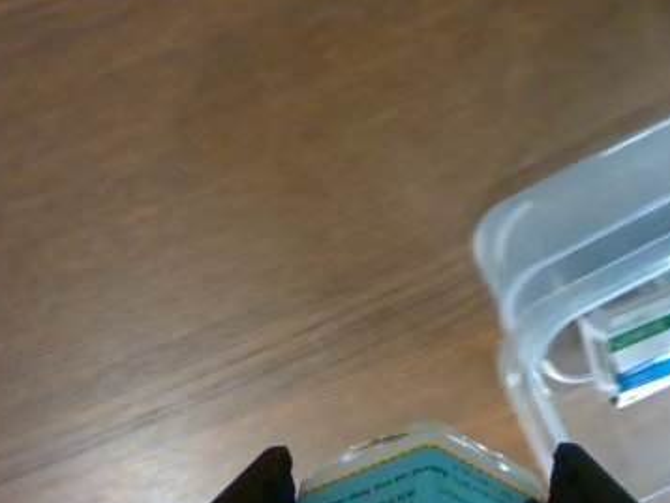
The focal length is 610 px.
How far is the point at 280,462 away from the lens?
89 millimetres

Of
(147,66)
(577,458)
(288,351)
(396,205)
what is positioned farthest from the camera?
(288,351)

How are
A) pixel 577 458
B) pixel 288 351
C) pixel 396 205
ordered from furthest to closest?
pixel 288 351 > pixel 396 205 > pixel 577 458

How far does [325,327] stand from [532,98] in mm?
128

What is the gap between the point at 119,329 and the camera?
0.265 metres

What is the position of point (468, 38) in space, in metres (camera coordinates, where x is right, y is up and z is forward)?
(0.049, 0.079, 0.222)

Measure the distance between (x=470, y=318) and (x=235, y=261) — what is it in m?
0.104

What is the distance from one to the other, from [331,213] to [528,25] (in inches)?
4.10

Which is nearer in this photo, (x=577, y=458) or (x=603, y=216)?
(x=577, y=458)

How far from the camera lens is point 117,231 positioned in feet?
0.819

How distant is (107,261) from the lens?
25.4cm

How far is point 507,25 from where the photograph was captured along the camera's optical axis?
22.0cm

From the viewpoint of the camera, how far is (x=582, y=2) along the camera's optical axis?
21.7cm

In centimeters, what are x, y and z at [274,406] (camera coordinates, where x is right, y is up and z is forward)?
(-2.6, -7.0, 28.2)

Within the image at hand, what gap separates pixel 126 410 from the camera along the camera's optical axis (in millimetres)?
280

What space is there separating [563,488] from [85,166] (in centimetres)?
21.1

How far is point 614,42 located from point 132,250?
204 millimetres

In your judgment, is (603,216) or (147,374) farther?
(147,374)

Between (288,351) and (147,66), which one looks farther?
(288,351)

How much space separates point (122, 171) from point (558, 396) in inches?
8.58

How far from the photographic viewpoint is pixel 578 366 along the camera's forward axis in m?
0.280

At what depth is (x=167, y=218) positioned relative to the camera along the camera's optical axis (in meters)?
0.248

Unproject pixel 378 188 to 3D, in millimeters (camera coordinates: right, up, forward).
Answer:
(18, 25, 245)
